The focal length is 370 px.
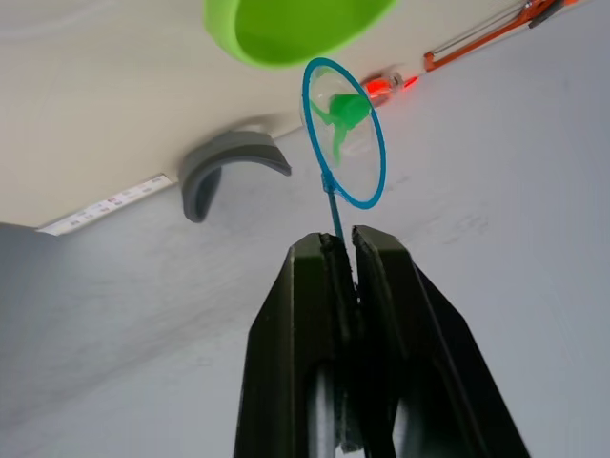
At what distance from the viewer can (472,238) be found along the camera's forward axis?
24.66 inches

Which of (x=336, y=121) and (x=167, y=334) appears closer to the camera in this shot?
(x=336, y=121)

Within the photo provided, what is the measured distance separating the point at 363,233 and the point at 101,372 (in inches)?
29.28

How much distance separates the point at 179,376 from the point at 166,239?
246 mm

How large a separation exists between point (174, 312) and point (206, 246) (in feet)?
0.431

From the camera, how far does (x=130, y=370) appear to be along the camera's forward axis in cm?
66.6

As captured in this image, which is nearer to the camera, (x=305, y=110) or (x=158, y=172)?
(x=305, y=110)

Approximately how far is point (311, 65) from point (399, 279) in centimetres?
15.2

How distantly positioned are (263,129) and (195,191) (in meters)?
0.152

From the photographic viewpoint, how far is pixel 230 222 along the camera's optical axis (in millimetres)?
687

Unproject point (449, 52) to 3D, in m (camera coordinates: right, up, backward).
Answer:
(0.245, 0.293, -0.629)

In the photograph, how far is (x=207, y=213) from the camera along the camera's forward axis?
66.7 centimetres

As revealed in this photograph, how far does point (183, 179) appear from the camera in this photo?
0.595 meters

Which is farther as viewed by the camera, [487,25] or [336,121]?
[487,25]

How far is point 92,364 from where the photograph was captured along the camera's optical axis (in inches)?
26.36

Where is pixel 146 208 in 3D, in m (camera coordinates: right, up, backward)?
(-0.295, 0.032, -0.694)

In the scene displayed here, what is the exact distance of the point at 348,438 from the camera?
0.212ft

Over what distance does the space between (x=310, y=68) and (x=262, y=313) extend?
0.152 m

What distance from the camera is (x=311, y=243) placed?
0.282 feet

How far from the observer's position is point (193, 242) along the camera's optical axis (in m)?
0.685

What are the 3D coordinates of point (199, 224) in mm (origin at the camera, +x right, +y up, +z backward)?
(-193, 2, -688)
